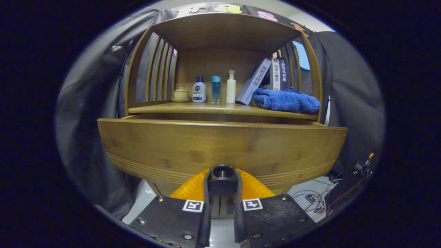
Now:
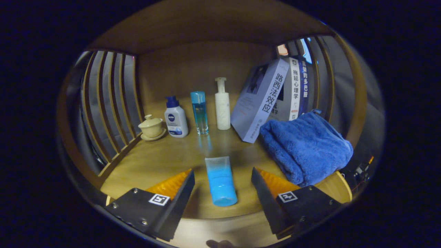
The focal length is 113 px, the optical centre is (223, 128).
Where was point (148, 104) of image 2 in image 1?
[181, 82]
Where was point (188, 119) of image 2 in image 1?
[207, 93]
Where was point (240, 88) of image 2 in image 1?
[245, 79]
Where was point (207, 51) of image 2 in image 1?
[225, 55]
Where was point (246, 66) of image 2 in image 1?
[249, 66]
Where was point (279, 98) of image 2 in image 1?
[266, 83]
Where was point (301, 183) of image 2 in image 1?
[267, 109]
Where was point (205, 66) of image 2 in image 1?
[223, 63]
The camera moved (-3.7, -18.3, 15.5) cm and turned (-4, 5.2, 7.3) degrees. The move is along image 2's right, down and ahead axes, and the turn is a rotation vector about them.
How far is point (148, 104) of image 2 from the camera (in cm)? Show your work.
Same point in image 1: (181, 82)
Lens distortion: too large to triangulate
Estimated depth ≈ 33.3 cm
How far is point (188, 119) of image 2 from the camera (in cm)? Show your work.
Same point in image 1: (207, 93)
Lens distortion: too large to triangulate
Estimated depth ≈ 36.9 cm
